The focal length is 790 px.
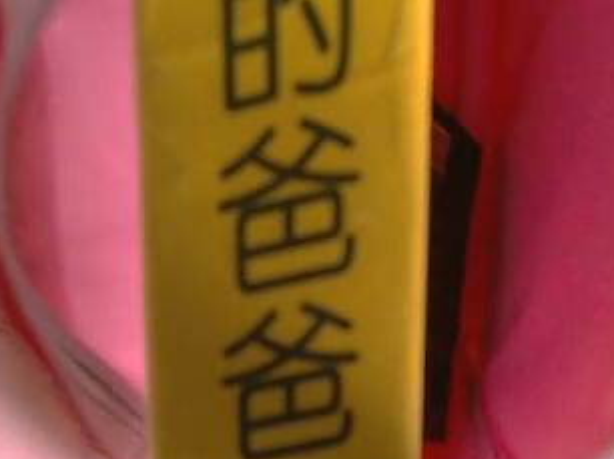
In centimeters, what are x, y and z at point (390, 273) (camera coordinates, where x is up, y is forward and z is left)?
(-0.3, 5.1, -0.5)

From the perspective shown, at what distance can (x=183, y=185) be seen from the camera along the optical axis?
0.052 metres

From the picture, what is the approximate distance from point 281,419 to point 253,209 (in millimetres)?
14

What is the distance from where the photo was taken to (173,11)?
0.166 ft

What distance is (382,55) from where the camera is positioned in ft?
0.163

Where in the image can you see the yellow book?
[287, 207]

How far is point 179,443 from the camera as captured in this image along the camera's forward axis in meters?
0.052

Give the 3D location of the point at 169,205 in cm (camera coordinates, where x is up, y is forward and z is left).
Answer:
(0.2, 5.2, 0.9)

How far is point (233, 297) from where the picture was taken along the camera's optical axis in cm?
5.2

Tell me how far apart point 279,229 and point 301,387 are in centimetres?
1.0

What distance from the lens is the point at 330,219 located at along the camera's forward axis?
0.167 ft

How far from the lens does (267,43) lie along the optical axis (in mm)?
50

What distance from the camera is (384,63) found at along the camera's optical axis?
0.050 m

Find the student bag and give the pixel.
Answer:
(606, 207)

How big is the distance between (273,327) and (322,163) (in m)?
0.011
